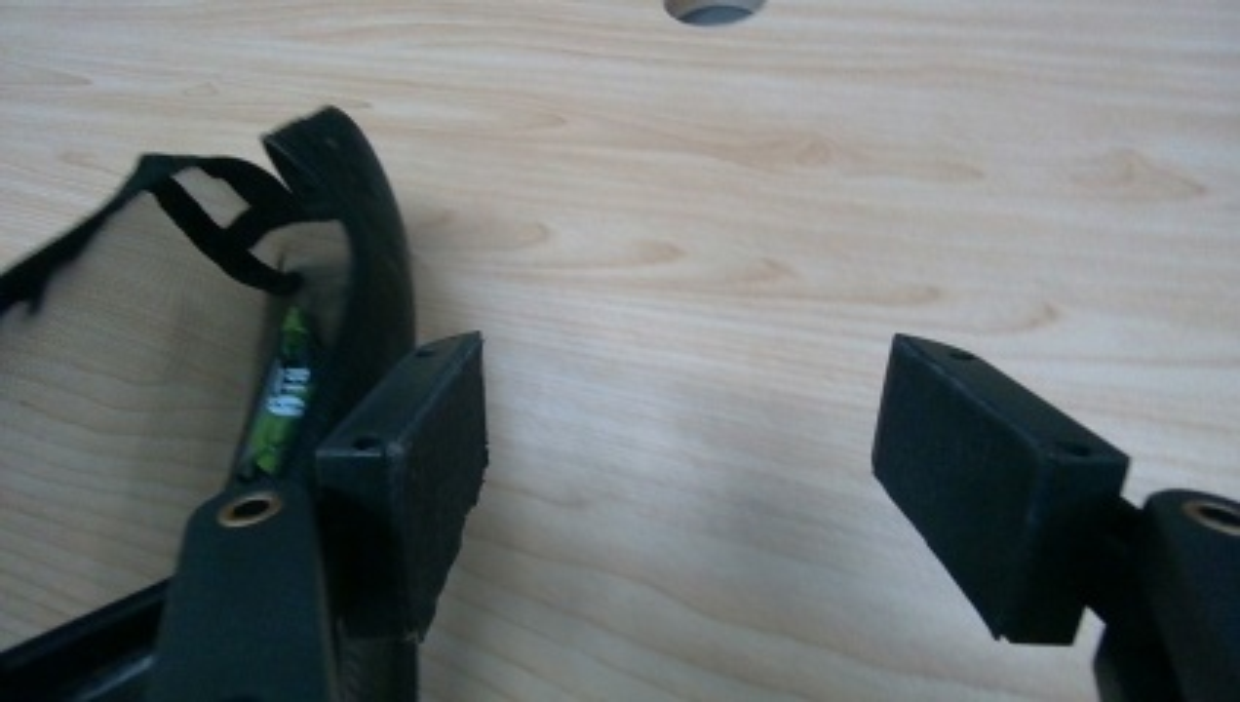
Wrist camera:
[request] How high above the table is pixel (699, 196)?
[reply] Around 0.00 m.
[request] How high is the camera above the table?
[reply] Around 0.17 m.
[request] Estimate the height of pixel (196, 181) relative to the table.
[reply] Around 0.05 m.
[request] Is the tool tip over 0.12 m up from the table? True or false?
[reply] False.
